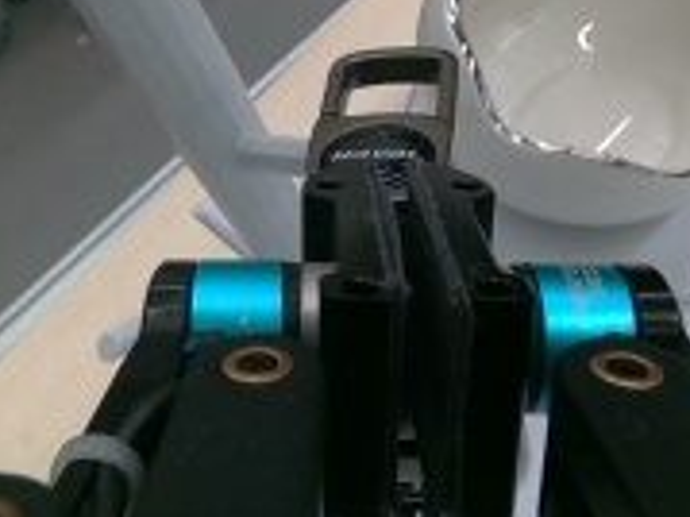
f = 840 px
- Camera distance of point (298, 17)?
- 133.5 centimeters.
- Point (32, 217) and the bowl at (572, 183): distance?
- 113.1 centimeters.
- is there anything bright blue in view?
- yes, there is
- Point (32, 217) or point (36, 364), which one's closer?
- Point (36, 364).
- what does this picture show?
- a black robot gripper in front of a dark metallic object with a loop on top, with a white bowl-like dish and some pale bars nearby.
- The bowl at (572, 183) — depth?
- 29.0 centimeters.
